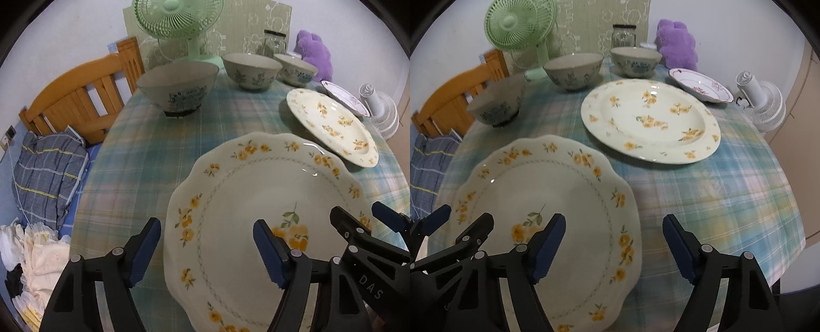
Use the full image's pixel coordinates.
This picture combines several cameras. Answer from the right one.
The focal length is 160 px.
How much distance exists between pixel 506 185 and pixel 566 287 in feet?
0.429

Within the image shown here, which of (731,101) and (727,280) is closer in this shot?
(727,280)

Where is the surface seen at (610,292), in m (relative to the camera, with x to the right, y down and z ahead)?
(-0.003, 0.087, 0.093)

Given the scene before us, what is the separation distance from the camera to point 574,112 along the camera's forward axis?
25.1cm

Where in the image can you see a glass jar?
[624, 35]

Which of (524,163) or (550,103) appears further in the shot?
(550,103)

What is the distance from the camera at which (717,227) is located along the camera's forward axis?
14.6 cm

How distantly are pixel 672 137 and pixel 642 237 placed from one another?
0.143m

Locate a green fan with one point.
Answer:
(520, 26)

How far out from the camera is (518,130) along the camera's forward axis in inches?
9.11

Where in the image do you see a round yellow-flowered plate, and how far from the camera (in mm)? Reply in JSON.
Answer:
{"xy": [651, 120], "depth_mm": 233}

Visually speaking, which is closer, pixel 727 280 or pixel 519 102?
pixel 727 280

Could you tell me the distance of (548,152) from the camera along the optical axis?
16.8cm

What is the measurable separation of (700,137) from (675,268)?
159mm

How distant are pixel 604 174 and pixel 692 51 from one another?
52.7 centimetres

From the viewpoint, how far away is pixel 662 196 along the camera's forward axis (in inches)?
6.62

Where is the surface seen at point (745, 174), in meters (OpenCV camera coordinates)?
(0.210, -0.001, 0.187)

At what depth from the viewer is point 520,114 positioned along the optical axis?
257 mm

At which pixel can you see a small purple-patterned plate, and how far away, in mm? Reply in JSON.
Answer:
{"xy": [700, 85], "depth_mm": 338}

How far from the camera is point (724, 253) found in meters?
0.128

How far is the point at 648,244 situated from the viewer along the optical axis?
0.458 ft

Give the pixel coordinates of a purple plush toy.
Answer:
[677, 43]

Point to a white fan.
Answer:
(763, 104)
